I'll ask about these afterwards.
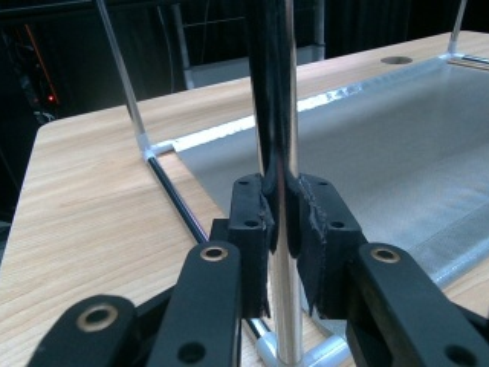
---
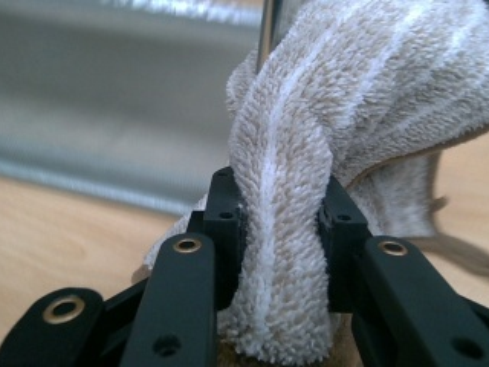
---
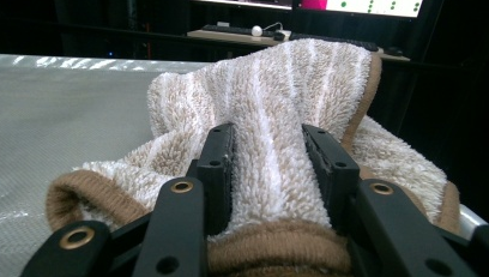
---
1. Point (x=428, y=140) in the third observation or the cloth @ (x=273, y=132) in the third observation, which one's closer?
the cloth @ (x=273, y=132) in the third observation
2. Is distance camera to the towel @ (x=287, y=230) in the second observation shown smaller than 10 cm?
yep
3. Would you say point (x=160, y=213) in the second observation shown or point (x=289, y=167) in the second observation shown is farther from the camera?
point (x=160, y=213) in the second observation shown
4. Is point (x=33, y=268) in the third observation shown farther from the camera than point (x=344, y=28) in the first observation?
nope
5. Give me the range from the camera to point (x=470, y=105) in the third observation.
~94.3 cm
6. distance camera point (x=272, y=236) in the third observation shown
~6.8 cm
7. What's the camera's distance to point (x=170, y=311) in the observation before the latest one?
~5.4 cm
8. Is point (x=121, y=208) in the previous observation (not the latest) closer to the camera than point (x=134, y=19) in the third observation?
yep
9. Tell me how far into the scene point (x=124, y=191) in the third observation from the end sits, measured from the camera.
~29.7 cm
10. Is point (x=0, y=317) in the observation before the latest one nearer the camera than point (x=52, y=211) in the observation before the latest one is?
yep
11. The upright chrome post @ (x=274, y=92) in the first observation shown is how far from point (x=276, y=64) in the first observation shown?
~0.6 cm
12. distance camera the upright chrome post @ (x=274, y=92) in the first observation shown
~8.0 cm
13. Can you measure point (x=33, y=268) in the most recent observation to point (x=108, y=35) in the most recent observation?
~132.4 cm
